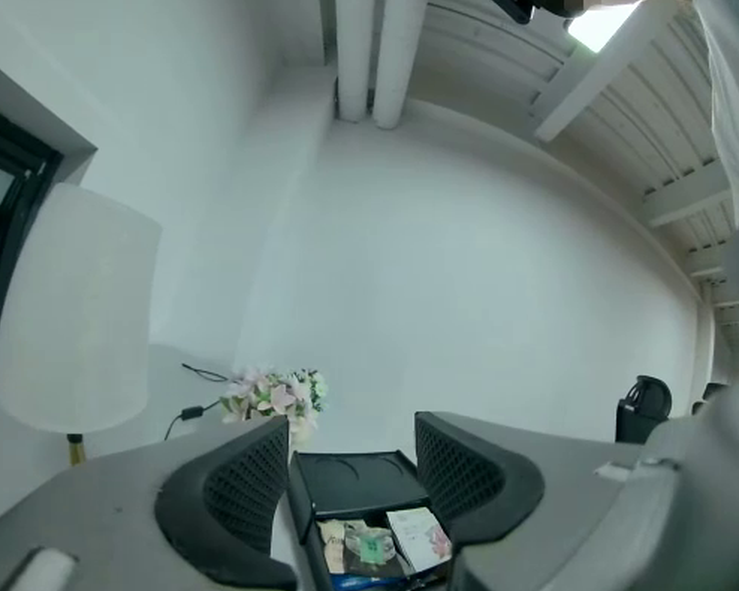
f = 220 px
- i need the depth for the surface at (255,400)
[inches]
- About 14 inches from the camera.
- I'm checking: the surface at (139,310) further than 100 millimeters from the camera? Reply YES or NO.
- YES.
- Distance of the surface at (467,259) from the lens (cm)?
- Its depth is about 120 centimeters.
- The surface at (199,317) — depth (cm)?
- Roughly 83 centimeters.
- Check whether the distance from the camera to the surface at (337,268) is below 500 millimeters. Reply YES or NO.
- NO.
